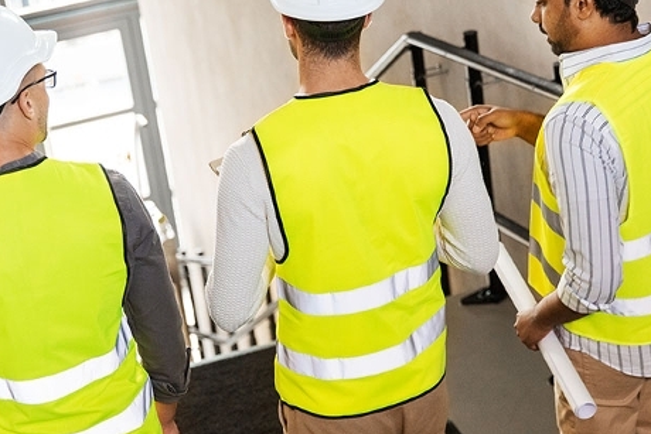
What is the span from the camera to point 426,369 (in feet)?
7.32

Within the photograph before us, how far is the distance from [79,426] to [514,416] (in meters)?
1.61

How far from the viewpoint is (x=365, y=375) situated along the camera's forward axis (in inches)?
85.2

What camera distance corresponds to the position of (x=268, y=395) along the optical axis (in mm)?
3746

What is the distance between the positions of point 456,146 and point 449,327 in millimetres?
1847

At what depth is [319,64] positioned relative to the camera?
2.02 metres

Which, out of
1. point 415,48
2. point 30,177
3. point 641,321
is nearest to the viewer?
point 30,177

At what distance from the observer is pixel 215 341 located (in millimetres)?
7365

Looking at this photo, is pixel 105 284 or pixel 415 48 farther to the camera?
pixel 415 48

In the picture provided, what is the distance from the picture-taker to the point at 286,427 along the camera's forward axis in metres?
2.29

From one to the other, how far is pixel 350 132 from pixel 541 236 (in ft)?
2.06

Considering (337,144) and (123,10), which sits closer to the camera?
(337,144)

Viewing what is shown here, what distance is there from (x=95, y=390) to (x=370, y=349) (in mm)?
497

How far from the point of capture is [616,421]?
2.35 metres

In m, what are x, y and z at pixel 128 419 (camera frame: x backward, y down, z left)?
(-2.07, 0.36, 0.35)

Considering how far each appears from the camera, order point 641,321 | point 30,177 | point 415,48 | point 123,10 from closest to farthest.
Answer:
point 30,177 < point 641,321 < point 415,48 < point 123,10

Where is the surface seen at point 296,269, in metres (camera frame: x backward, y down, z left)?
(-2.09, 0.09, 0.05)

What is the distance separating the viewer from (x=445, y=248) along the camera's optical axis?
2241 millimetres

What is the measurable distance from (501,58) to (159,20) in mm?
5888

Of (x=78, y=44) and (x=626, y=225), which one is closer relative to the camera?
(x=626, y=225)

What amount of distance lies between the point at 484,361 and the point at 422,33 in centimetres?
116

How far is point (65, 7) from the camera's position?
10146mm

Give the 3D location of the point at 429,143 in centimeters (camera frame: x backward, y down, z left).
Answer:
(-202, -12, -18)
